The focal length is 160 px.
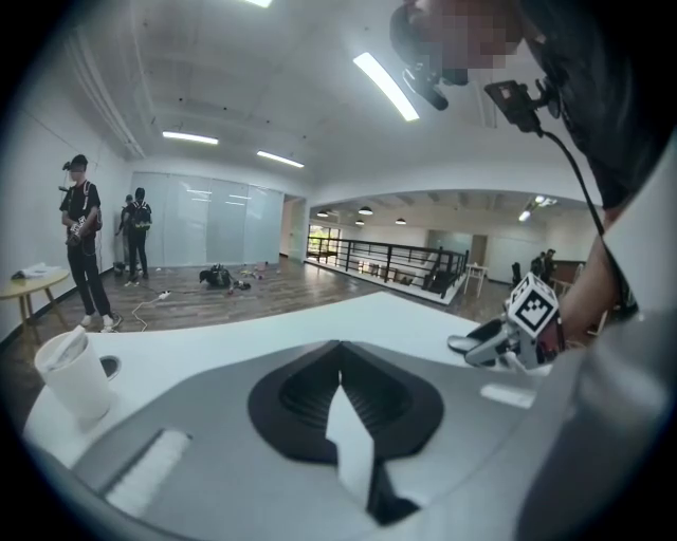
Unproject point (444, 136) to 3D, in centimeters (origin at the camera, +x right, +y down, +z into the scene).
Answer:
(186.2, -237.2, 207.6)

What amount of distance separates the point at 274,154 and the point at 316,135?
115.1cm

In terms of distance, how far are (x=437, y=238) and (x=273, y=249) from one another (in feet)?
18.091

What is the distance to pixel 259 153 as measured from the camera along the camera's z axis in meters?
2.770

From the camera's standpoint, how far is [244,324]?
276mm

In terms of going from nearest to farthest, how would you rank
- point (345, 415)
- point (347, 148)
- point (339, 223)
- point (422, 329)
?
point (345, 415) → point (422, 329) → point (347, 148) → point (339, 223)

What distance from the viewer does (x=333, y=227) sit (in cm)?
519.1

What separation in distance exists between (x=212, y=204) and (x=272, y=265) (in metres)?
2.212

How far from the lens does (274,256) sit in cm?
455.1

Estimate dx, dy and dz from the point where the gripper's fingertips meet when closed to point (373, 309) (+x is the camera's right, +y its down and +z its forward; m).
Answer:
(0.087, 0.059, 0.332)

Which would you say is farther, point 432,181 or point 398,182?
point 398,182

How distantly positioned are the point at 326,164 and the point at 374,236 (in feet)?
9.270

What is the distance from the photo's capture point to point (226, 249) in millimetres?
3616

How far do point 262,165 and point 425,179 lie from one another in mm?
4055

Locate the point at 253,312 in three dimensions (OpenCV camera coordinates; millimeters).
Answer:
(-1006, 497, 1703)

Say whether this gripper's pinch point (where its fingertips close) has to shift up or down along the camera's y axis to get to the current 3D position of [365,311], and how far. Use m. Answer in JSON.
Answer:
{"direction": "down", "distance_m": 0.059}

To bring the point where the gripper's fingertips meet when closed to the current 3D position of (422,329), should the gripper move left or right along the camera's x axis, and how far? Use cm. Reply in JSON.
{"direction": "right", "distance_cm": 19.1}

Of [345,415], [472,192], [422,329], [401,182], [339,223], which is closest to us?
[345,415]

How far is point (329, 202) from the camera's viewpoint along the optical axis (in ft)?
14.602

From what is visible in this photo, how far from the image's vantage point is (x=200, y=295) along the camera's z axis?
182.7cm

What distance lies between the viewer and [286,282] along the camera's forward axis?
9.657 feet

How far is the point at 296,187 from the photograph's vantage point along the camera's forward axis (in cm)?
456.4

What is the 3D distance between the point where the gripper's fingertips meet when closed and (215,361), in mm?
201

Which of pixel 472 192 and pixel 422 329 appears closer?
pixel 422 329

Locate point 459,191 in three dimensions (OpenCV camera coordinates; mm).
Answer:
(2001, -1309, 2184)

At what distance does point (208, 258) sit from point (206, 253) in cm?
14.2

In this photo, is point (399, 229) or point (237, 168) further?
point (399, 229)
